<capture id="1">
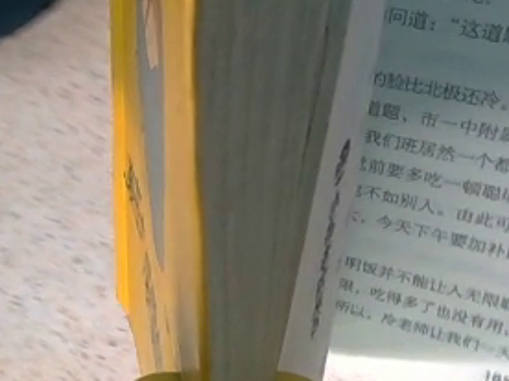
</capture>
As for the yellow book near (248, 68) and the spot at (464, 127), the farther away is the spot at (464, 127).
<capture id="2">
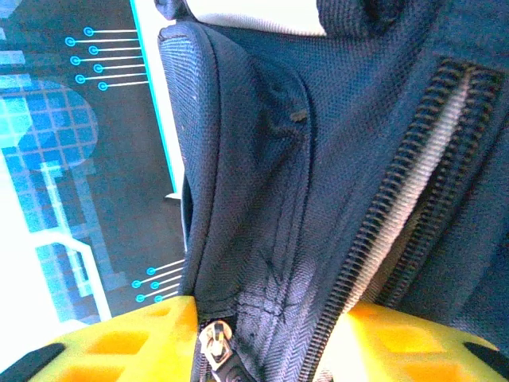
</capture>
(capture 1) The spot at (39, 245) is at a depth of 33.7 cm.
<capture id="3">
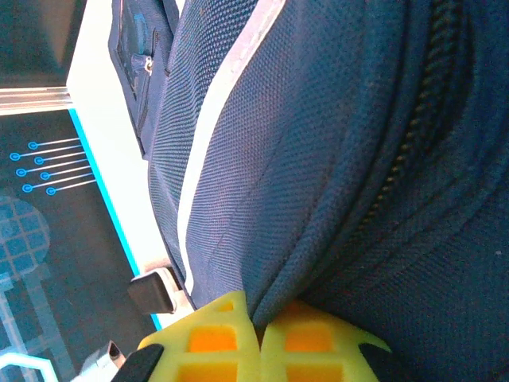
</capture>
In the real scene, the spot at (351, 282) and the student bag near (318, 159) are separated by 2.8 cm, point to point.
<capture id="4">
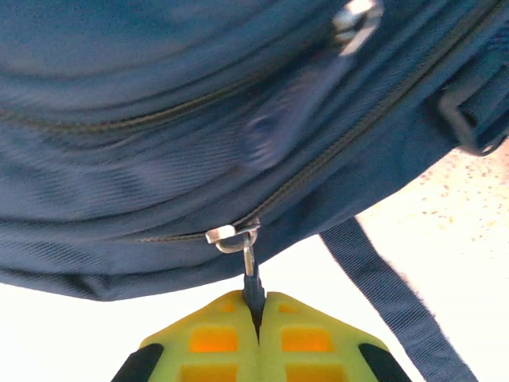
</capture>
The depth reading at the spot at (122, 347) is 17.6 cm.
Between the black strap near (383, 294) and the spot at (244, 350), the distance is 14.4 cm.
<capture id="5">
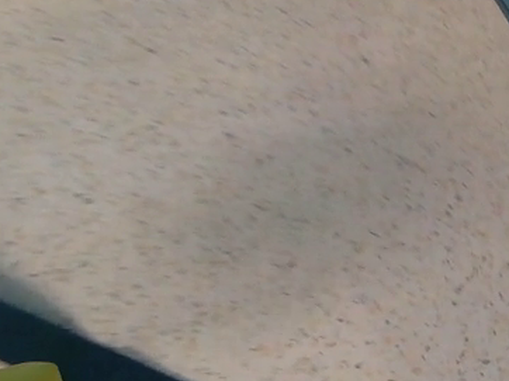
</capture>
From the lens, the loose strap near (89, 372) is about 26.5 cm away.
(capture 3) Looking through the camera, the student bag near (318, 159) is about 5.5 cm away.
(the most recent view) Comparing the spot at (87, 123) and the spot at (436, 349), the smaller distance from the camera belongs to the spot at (436, 349).
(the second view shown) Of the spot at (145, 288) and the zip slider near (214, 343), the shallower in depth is the zip slider near (214, 343).
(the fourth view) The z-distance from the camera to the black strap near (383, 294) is 18.0 cm.
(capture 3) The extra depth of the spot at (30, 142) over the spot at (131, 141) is 16.4 cm.
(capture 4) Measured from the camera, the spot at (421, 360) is 18.0 cm away.
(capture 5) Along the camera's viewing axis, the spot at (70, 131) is 32.9 cm out.
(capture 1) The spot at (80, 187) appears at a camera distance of 31.3 cm.
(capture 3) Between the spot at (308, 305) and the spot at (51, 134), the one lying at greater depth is the spot at (51, 134).
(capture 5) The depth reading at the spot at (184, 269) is 28.9 cm.
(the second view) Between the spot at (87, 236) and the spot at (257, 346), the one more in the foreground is the spot at (257, 346).
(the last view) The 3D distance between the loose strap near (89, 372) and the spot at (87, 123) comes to 14.0 cm.
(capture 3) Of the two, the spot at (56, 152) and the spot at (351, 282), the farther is the spot at (56, 152).
